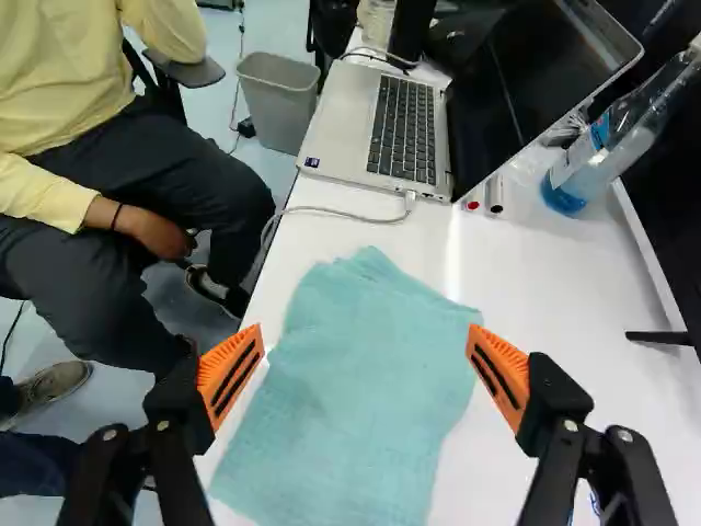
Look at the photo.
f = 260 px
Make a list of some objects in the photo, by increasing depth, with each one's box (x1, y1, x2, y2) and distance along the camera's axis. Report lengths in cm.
- teal cloth: [210, 248, 482, 526]; 21.4 cm
- silver laptop: [297, 0, 643, 203]; 30.1 cm
- clear plastic water bottle: [541, 48, 701, 215]; 31.3 cm
- white charging cable: [261, 190, 417, 247]; 36.0 cm
- clear plastic water bottle: [363, 0, 397, 49]; 51.2 cm
- black office chair: [0, 38, 226, 300]; 54.2 cm
- black office chair: [306, 0, 359, 92]; 106.9 cm
- gray trash bin: [237, 52, 321, 156]; 116.0 cm

